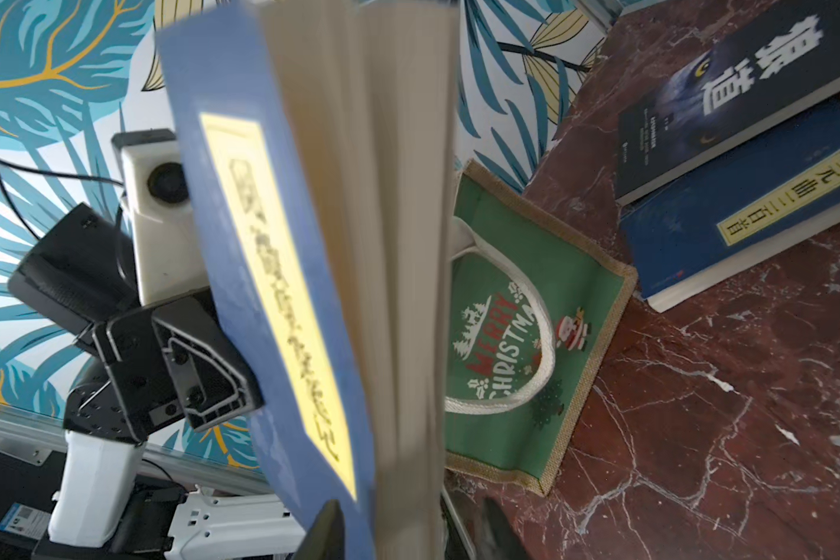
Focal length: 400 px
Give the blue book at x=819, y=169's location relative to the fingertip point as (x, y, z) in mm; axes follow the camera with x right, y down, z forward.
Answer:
(328, -140, 220)
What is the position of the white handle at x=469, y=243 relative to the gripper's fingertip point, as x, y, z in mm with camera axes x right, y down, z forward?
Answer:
(54, -89, 249)
